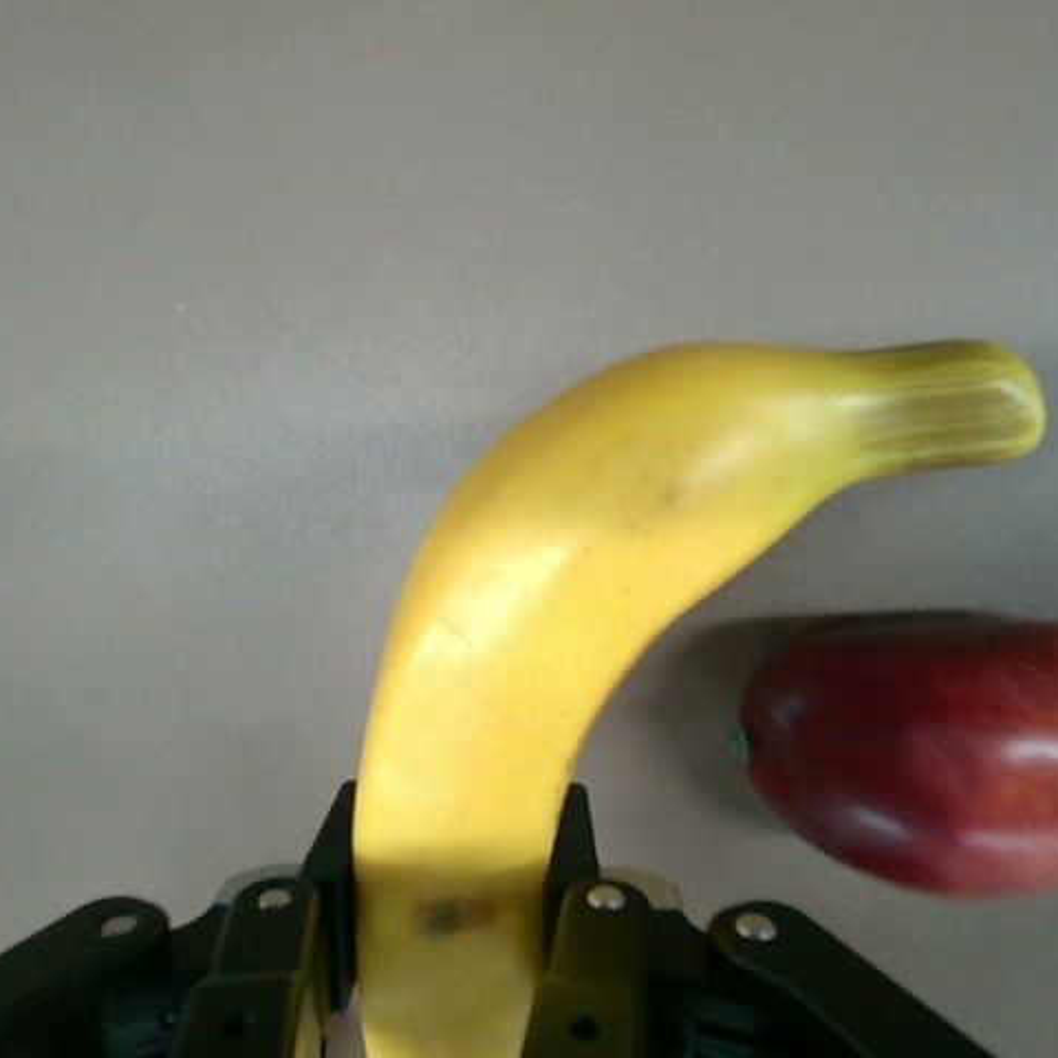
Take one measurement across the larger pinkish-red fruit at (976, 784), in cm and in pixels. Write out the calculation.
True size ≈ 6.4 cm
Edge pixels: (976, 616), (976, 893)
Size in pixels = 893 − 616 = 277 px
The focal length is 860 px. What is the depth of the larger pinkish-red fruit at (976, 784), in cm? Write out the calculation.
Distance = focal length × true size ÷ size in pixels = 860 × 6.4 ÷ 277 = 19.9 cm
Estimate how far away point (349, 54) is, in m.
0.237
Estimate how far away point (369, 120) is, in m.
0.239
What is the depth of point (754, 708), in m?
0.213
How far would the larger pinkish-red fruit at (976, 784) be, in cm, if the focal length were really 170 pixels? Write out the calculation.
Distance = focal length × true size ÷ size in pixels = 170 × 6.4 ÷ 277 = 3.9 cm
